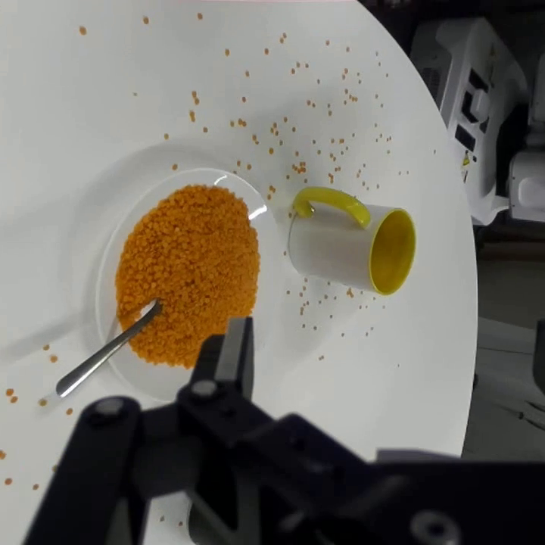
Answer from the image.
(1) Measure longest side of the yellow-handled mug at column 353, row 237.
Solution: 12.2 centimetres
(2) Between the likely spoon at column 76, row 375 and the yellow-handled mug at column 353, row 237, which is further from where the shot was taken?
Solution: the yellow-handled mug
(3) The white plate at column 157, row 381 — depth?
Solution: 40.0 centimetres
